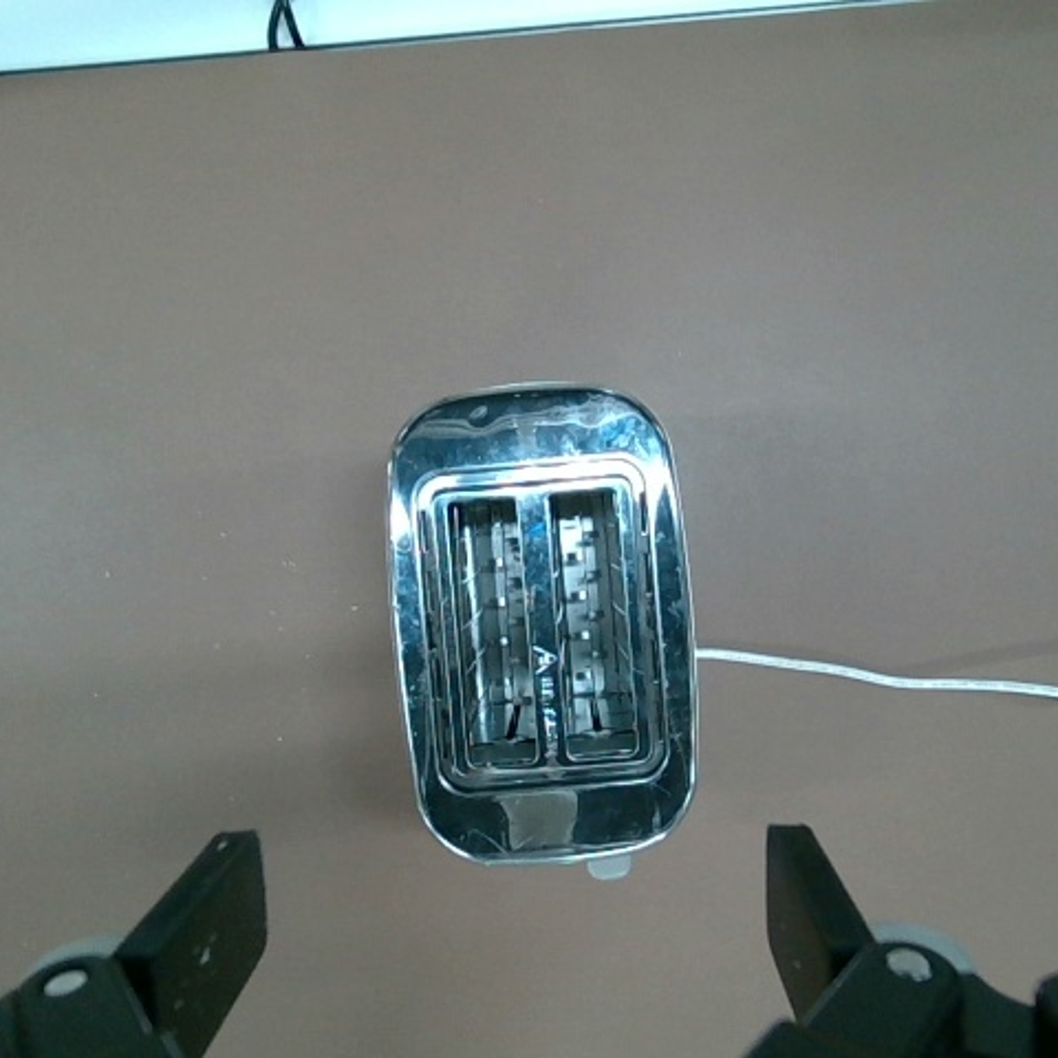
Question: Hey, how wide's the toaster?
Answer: About 0.153 m.

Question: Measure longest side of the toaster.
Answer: That's around 0.246 m.

